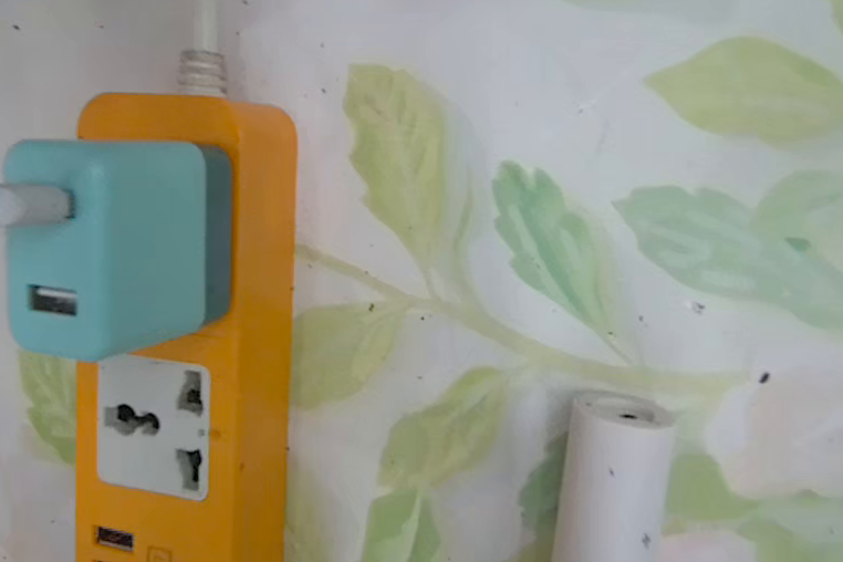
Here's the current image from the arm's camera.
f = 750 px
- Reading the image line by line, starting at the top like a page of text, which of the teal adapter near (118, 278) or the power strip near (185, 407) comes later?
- the power strip
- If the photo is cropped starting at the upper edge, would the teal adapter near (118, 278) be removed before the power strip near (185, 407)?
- yes
